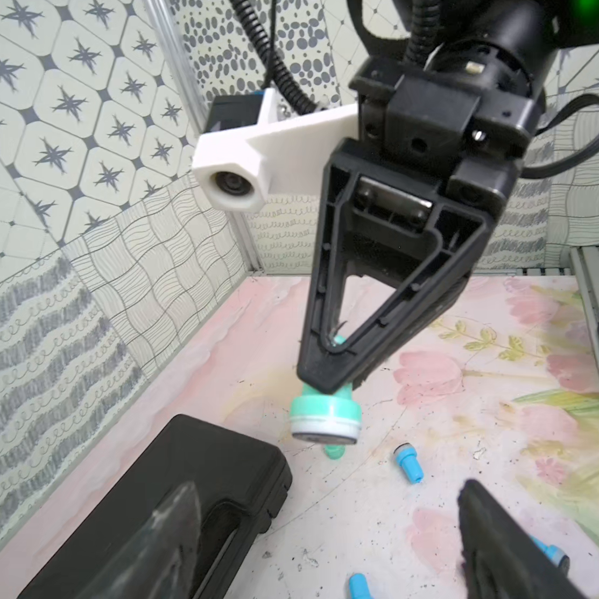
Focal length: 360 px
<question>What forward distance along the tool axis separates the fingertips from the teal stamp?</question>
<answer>0.029 meters in the pointing direction.</answer>
